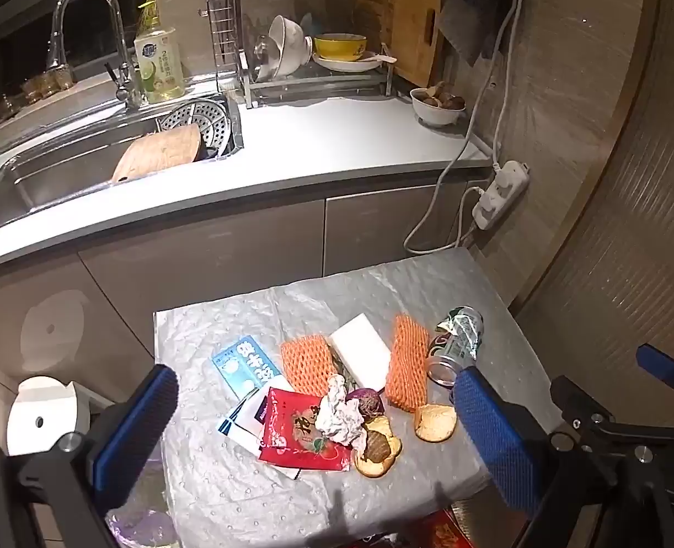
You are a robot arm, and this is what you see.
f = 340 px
Query: Estimate how far from the lens the spot at pixel x=492, y=537 is.
Result: 665 mm
Query: Estimate how far from the lens the spot at pixel x=378, y=477 is.
Result: 367 mm
Query: Estimate how far from the lens the spot at pixel x=327, y=355 is.
Result: 456 mm
Query: Estimate how far from the lens the spot at pixel x=144, y=319 is.
Result: 642 mm
Query: Estimate how far from the lens the spot at pixel x=192, y=521 is.
Result: 310 mm
